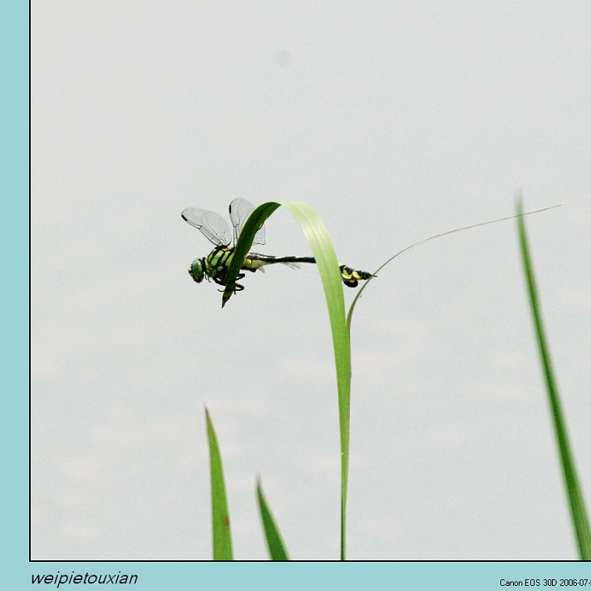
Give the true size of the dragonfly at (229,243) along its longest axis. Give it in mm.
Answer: 81 millimetres
